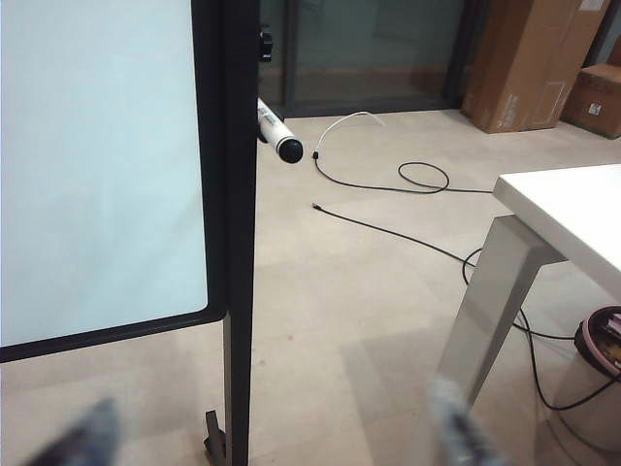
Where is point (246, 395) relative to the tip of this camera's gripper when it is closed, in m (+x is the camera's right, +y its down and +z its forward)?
(-0.062, 0.132, 0.360)

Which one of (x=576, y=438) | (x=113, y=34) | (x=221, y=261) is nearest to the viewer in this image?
(x=113, y=34)

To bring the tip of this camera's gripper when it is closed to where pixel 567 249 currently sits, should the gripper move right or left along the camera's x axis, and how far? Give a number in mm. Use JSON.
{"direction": "right", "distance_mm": 232}

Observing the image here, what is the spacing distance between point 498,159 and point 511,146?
9.63 inches

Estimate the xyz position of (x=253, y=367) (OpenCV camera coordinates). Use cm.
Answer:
(-15.8, 34.3, 111.7)

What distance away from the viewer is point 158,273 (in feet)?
1.12

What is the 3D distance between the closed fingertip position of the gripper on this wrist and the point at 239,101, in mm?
217

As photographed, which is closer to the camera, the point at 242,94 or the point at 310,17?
the point at 242,94

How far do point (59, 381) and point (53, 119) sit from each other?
102.4 centimetres

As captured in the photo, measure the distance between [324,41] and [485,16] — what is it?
976mm

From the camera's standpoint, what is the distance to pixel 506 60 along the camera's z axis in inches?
94.34

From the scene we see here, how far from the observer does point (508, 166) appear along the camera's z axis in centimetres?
228.4

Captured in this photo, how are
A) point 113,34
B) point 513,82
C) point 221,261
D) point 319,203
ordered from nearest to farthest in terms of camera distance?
point 113,34 → point 221,261 → point 319,203 → point 513,82

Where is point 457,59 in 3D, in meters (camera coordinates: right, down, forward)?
(0.841, -1.022, 2.636)

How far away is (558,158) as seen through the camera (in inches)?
95.57

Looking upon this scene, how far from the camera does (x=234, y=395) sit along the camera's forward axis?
44.9 centimetres

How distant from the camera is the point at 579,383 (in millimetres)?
1157

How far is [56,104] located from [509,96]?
264.6 centimetres

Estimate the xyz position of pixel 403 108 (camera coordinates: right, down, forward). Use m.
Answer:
(0.537, -0.760, 2.724)

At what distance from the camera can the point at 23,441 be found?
0.94m

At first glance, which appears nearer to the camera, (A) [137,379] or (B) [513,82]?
(A) [137,379]

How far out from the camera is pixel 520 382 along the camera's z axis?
1.16 m

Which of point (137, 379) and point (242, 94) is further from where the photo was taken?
point (137, 379)

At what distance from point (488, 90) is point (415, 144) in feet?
1.92

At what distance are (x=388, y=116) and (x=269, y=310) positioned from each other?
1.80 meters

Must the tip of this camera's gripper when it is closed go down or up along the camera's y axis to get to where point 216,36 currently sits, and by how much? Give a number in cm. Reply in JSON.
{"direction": "up", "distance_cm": 14.8}

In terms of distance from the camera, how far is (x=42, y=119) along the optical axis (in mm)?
254
